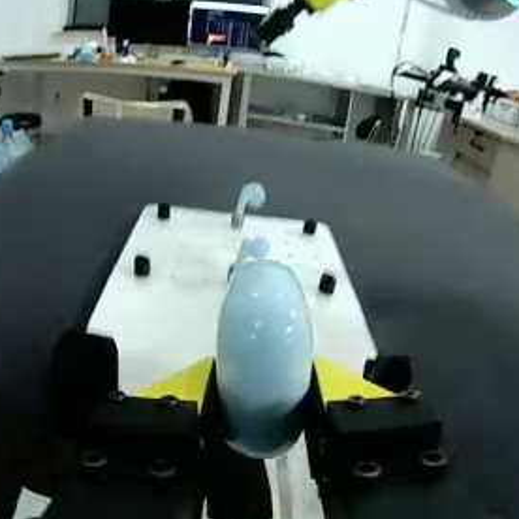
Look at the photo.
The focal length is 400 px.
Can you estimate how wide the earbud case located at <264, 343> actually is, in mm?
Roughly 26 millimeters
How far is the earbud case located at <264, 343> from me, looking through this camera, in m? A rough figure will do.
Roughly 0.10 meters
